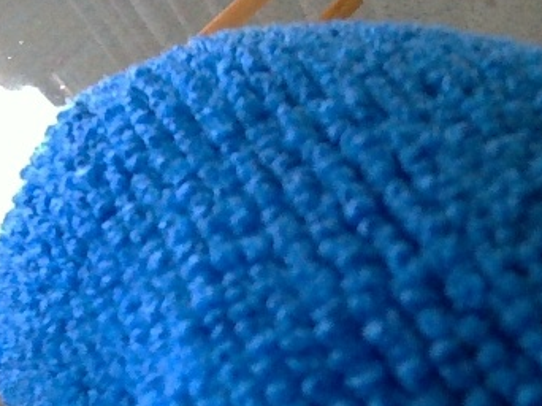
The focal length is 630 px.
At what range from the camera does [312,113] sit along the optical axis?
0.282 feet

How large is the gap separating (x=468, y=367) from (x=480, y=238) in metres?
0.015

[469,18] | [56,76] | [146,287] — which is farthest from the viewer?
[56,76]

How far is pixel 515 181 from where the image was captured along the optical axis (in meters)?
0.071

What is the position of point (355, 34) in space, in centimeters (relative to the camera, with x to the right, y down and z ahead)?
(1.3, -2.6, 9.7)

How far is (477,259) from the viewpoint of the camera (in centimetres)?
6.7

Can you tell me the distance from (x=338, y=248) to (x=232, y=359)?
0.058ft

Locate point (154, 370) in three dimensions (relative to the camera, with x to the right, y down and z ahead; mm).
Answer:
(-14, 21, 79)

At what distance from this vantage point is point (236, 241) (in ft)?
0.261

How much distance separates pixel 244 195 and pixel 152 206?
0.046 feet

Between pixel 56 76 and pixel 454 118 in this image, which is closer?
pixel 454 118

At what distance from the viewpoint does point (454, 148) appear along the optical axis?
0.077m

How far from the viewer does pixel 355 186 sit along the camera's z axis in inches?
3.03

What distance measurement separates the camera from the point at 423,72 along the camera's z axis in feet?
0.285

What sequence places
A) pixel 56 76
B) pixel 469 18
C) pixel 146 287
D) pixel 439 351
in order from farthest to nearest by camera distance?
1. pixel 56 76
2. pixel 469 18
3. pixel 146 287
4. pixel 439 351

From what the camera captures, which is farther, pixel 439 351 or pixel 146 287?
pixel 146 287

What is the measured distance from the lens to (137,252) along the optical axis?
86mm

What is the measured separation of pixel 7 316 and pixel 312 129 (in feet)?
0.189

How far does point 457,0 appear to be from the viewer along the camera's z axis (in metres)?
0.566

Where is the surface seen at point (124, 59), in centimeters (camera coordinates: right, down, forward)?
(-17.7, -17.4, 79.1)

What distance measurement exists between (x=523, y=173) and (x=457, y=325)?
0.068 feet

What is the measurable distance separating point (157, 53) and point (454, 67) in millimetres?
711

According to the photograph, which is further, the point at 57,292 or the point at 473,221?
the point at 57,292
